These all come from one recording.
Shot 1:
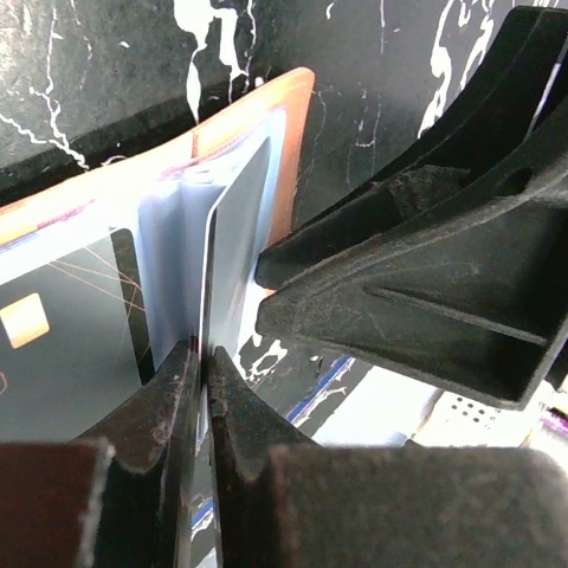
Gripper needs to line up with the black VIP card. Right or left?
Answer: left
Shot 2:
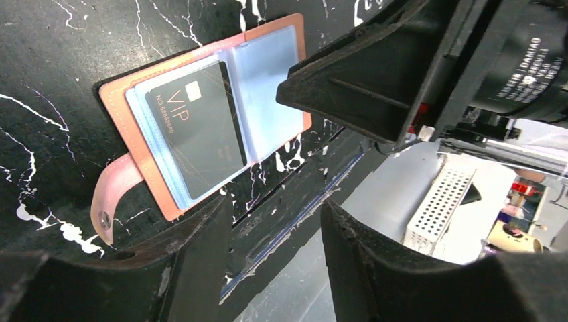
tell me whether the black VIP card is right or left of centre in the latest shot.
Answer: left
